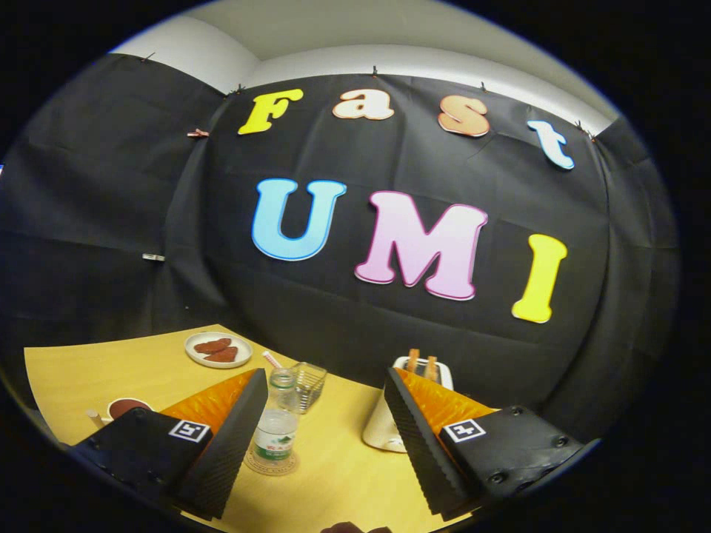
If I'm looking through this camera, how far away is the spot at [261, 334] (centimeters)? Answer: Its depth is about 76.2 centimeters.
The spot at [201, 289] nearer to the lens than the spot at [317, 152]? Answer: no
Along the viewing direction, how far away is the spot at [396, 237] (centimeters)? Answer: Roughly 64.9 centimeters from the viewpoint.
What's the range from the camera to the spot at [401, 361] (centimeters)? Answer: I'd estimate 45.4 centimeters.
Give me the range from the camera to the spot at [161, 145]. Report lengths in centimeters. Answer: About 71.4 centimeters.
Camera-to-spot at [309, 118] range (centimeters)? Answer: Looks like 76.6 centimeters.
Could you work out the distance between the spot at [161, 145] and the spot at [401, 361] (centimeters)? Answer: Roughly 135.2 centimeters.
